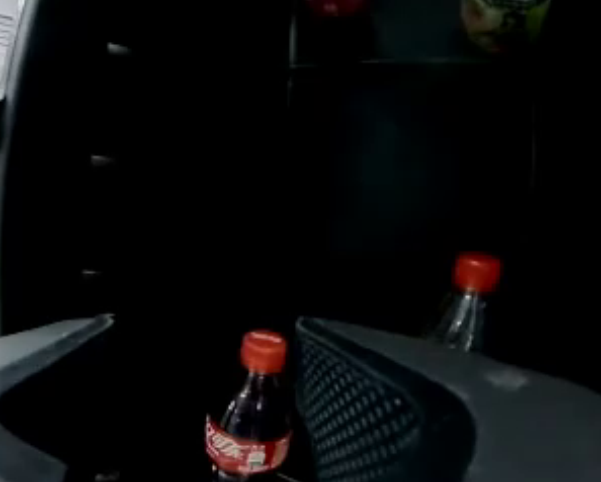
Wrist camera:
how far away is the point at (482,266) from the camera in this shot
Looking through the camera, the point at (482,266) is about 22.0 cm away.

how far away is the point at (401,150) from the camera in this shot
Looking through the camera, the point at (401,150) is about 34.9 cm away.

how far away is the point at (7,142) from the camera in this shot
Looking through the camera, the point at (7,142) is about 9.8 cm away.

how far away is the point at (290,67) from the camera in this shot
Looking through the camera, the point at (290,67) is about 36.2 cm away.

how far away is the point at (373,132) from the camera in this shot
Looking through the camera, the point at (373,132) is about 35.5 cm away.

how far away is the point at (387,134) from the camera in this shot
Looking through the camera, the point at (387,134) is about 35.1 cm away.

